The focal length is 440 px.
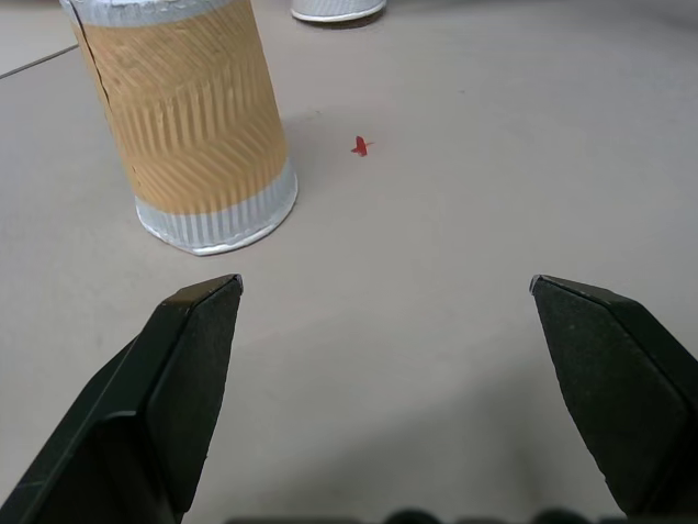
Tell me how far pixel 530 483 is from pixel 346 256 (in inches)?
3.69

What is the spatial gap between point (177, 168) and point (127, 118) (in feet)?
0.068

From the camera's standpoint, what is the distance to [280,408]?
0.125m

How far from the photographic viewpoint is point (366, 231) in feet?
0.569

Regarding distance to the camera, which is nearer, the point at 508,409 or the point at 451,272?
the point at 508,409

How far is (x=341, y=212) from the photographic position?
0.592ft

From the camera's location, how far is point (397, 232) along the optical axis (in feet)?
0.566

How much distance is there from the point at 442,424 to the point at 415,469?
0.014 m

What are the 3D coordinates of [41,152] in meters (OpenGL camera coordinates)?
(-0.151, 0.054, -0.212)

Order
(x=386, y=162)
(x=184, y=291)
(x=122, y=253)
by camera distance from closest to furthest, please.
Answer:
(x=184, y=291)
(x=122, y=253)
(x=386, y=162)

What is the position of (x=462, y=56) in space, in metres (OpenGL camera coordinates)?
(0.069, 0.125, -0.264)

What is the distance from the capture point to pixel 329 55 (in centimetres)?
26.9

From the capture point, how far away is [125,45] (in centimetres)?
12.2

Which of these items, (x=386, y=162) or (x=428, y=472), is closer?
(x=428, y=472)

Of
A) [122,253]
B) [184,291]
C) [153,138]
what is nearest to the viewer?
[184,291]

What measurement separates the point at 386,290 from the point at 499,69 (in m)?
0.175

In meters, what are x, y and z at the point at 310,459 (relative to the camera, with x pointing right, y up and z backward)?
(-0.010, -0.053, -0.116)

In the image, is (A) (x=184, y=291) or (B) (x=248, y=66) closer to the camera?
(A) (x=184, y=291)

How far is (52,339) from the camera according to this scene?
143 millimetres

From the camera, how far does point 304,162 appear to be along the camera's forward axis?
0.663 ft

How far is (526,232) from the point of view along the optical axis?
17.0 cm
